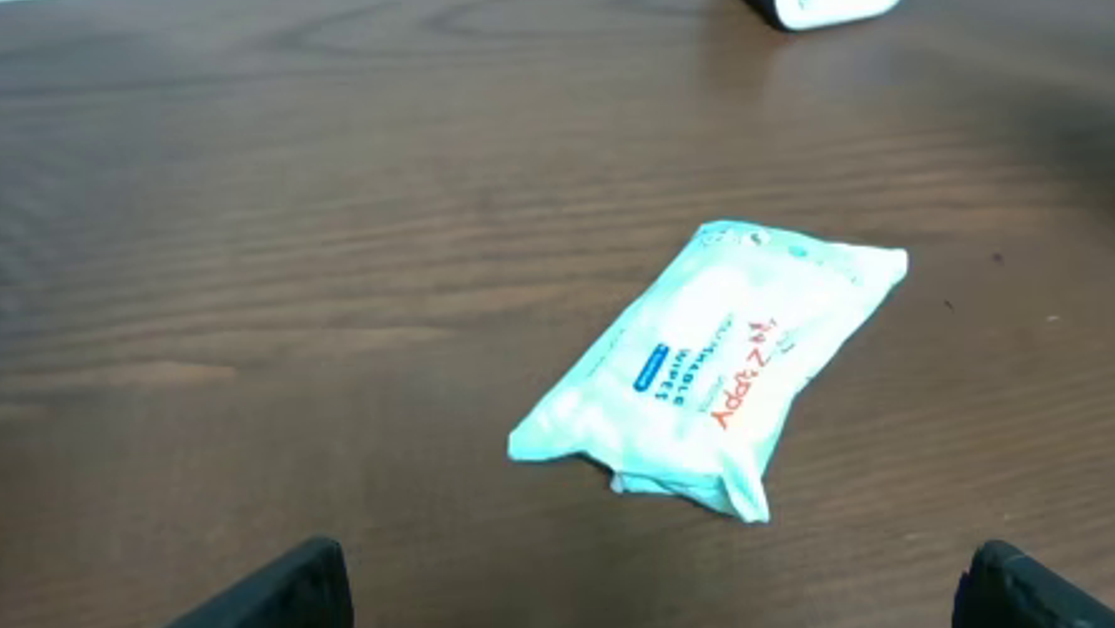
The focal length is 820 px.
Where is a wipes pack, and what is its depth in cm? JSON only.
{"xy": [669, 405], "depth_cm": 24.5}
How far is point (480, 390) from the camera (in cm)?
27.9
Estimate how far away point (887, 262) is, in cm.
27.9
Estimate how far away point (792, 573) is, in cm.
23.1
